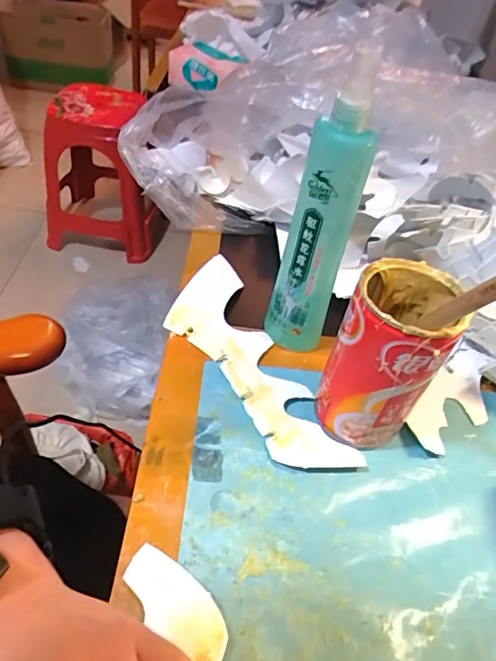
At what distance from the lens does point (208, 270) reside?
0.44 m

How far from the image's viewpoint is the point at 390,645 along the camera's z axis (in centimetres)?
25.2

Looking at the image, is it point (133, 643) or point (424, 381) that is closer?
point (133, 643)

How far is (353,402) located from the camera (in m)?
0.31

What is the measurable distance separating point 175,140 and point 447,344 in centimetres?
37.2

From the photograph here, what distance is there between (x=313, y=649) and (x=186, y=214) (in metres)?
0.38

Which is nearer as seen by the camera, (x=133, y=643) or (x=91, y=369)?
(x=133, y=643)

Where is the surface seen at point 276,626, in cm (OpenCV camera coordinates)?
(1.5, 15.7, 25.6)

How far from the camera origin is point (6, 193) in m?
1.74

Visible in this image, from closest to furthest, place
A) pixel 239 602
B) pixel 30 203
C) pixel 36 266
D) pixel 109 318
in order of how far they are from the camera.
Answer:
pixel 239 602 → pixel 109 318 → pixel 36 266 → pixel 30 203

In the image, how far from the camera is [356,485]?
319mm

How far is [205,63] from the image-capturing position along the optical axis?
0.66 meters

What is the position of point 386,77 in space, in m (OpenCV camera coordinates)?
(0.103, -0.188, 0.357)

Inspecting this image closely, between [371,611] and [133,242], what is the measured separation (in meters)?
1.35

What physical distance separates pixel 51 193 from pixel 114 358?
23.75 inches

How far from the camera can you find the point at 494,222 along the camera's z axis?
365mm

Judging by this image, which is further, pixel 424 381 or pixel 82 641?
pixel 424 381

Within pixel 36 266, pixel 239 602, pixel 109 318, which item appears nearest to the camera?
pixel 239 602

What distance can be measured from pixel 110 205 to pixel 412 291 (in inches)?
61.36

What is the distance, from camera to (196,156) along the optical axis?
577 mm

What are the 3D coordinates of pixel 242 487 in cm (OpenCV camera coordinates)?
(-0.4, 10.1, 30.9)

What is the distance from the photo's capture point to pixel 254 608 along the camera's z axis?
0.855 feet

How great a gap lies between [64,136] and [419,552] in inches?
50.97
